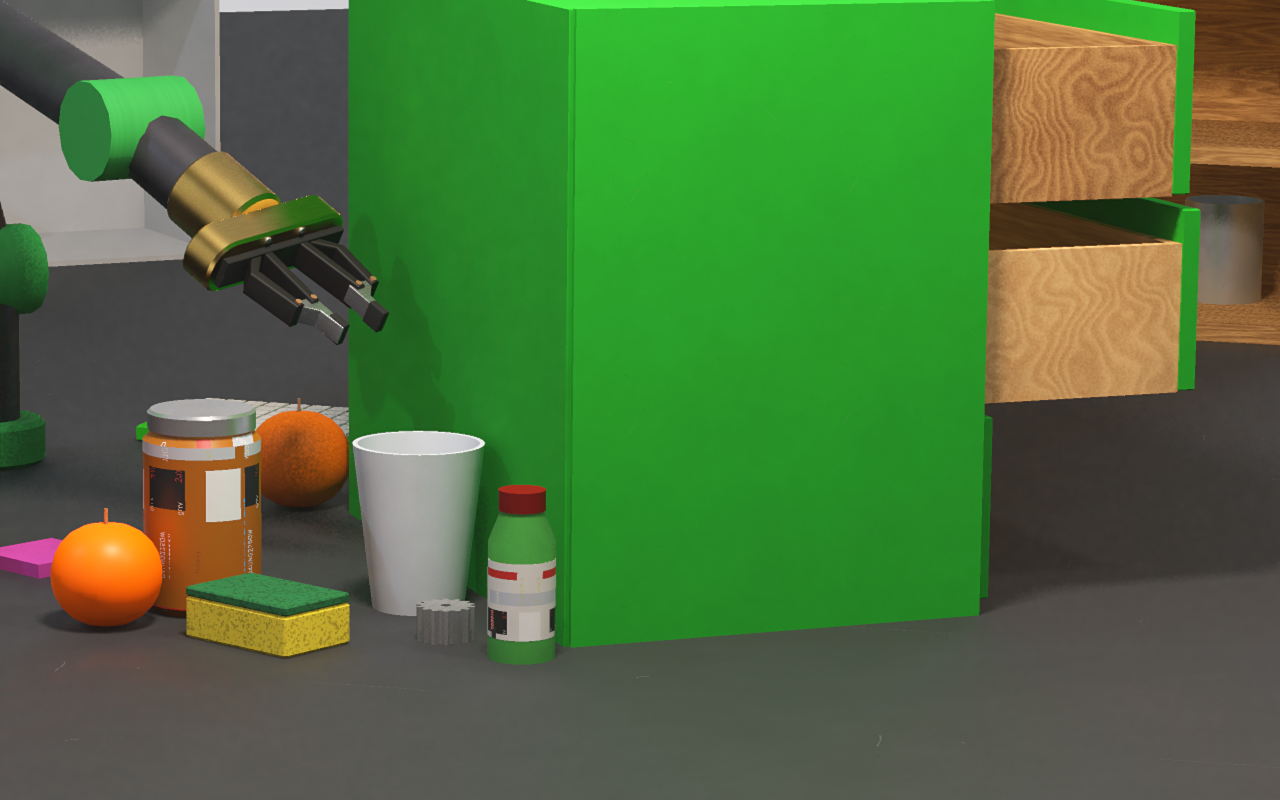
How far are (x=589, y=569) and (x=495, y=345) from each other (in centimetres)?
18.5

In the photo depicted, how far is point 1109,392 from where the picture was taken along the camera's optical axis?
9.136 ft

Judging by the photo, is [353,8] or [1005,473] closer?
[353,8]

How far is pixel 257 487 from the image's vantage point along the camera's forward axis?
2.735 meters

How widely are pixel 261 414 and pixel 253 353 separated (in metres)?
0.410

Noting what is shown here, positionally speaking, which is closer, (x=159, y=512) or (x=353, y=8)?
(x=159, y=512)

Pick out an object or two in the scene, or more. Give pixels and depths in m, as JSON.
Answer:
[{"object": "bottle", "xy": [521, 579], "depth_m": 2.599}, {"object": "jar", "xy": [201, 494], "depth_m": 2.707}]

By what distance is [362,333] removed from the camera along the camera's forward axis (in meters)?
3.019

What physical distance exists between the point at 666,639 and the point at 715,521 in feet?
0.270

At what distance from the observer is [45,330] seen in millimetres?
3903

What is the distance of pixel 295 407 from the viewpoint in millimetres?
3413

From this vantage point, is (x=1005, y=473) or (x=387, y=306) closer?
(x=387, y=306)

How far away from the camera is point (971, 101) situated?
8.849ft

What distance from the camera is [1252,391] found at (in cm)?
364.6

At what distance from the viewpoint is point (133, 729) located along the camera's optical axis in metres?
2.438

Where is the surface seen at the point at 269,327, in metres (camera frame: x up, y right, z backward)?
(0.069, -0.351, -3.937)

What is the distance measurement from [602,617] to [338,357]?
3.773 ft

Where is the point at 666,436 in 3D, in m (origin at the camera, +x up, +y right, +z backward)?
(-0.023, 0.017, -2.657)
